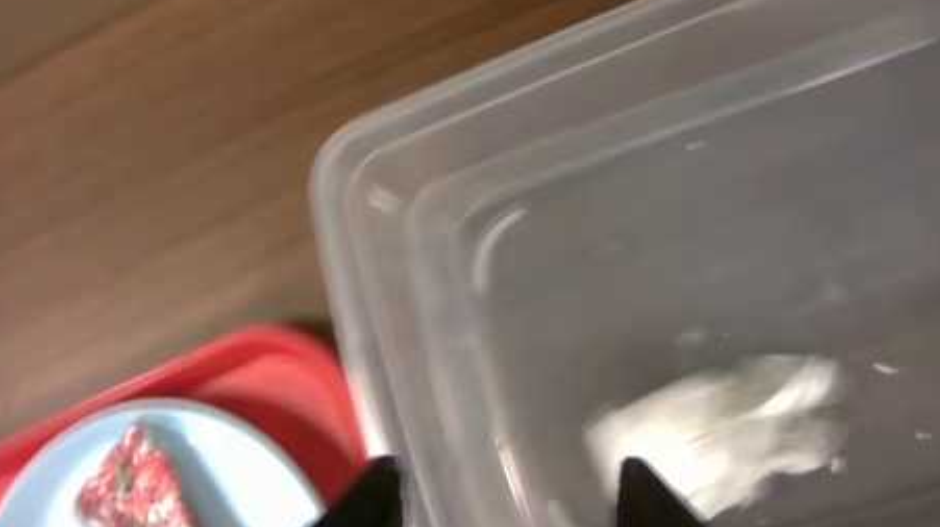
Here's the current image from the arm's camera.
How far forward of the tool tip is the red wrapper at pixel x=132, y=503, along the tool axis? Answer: 151 millimetres
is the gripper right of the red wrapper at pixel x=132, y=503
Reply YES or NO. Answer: YES
